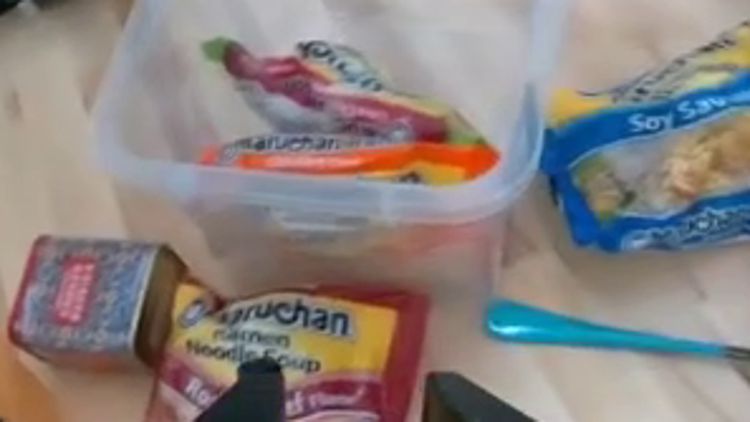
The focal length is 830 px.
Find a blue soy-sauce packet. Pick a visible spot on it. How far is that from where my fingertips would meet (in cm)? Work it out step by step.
Where the fingertips would meet: pixel (361, 405), depth ~ 10.9 cm
Blue soy-sauce packet: pixel (695, 147), depth ~ 38.8 cm
Ahead = object depth - fingertip depth = 38.8 - 10.9 = 27.9 cm
Right of the fingertips ~ 18.5 cm
Down from the fingertips ~ -7.4 cm
Straight-line distance = sqrt(ahead**2 + right**2 + down**2) = sqrt(27.9**2 + 18.5**2 + (-7.4)**2) = 34.3 cm
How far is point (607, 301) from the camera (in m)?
0.413
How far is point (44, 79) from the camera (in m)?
0.590
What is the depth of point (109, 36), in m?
0.590
